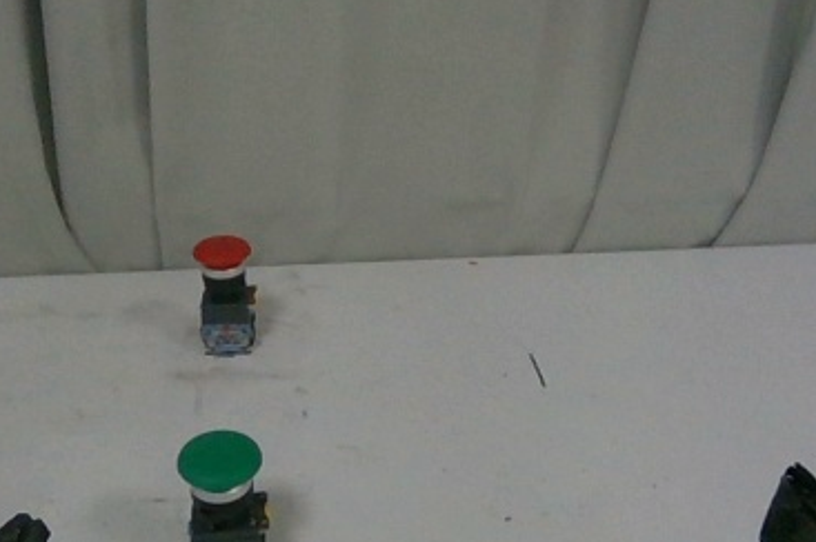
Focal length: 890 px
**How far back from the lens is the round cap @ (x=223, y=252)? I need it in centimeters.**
58.1

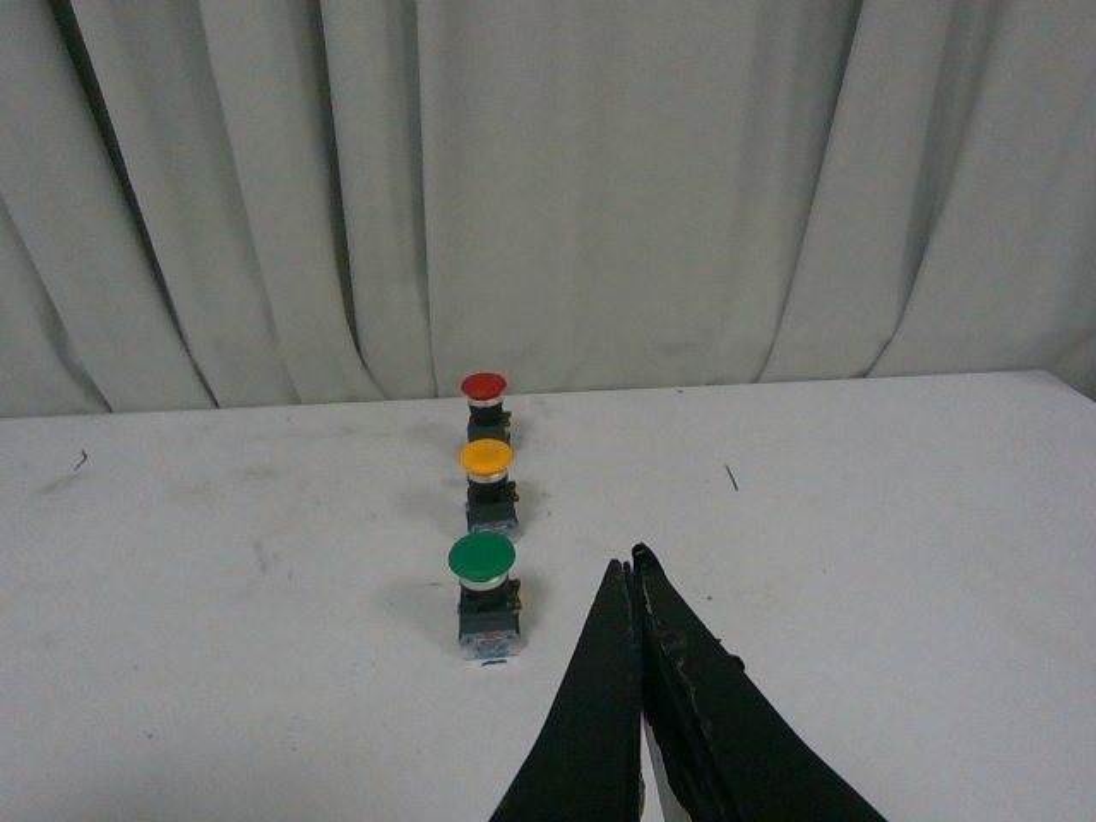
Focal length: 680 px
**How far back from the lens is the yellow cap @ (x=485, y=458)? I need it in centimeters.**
47.7

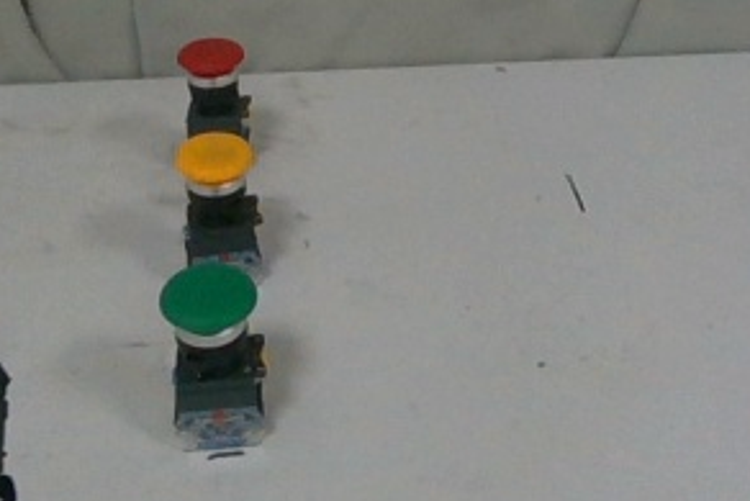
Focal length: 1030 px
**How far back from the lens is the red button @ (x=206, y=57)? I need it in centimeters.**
57.9

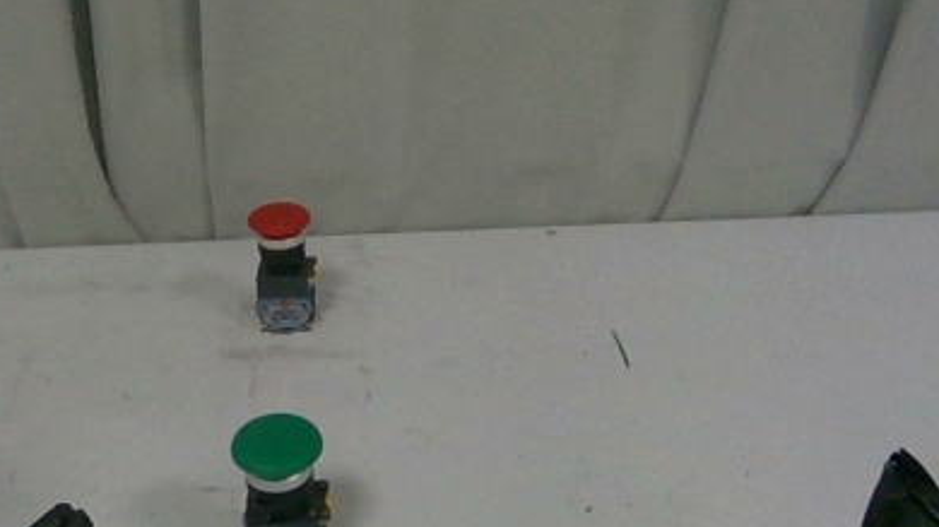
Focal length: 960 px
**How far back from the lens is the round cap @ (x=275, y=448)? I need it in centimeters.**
39.3

